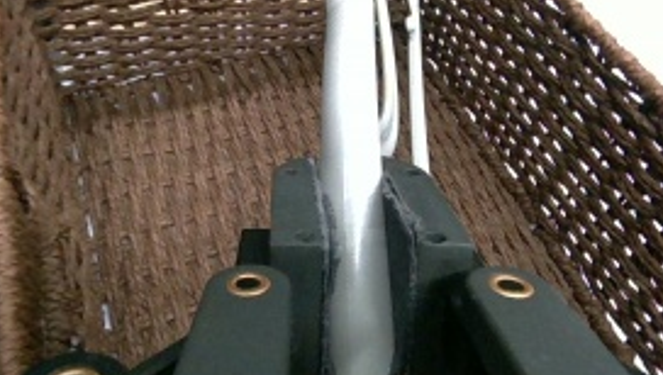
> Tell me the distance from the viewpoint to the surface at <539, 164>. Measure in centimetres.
30.5
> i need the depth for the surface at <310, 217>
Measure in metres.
0.086
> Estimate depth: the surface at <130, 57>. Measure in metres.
0.318
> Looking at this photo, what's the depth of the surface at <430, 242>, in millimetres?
81
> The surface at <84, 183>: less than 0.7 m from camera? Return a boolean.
true
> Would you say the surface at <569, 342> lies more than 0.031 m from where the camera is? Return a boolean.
true
